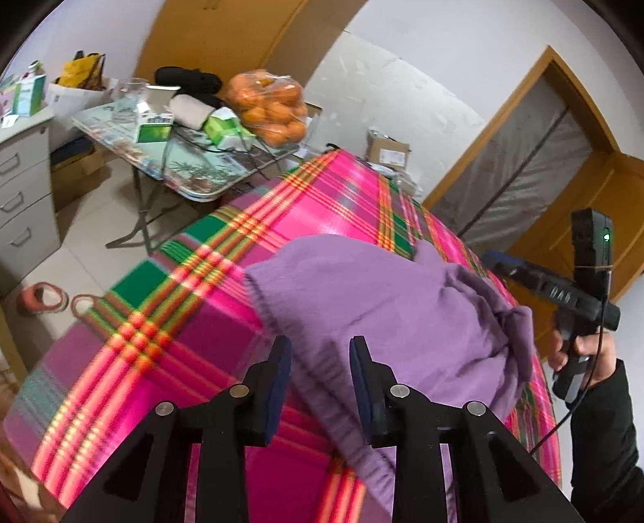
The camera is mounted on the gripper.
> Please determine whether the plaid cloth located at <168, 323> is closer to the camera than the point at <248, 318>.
yes
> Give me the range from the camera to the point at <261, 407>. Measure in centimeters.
6.9cm
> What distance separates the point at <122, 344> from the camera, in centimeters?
10.1cm
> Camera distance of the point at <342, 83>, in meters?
1.158m
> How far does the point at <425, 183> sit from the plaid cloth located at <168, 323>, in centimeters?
146.7cm
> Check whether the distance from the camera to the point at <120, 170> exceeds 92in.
no
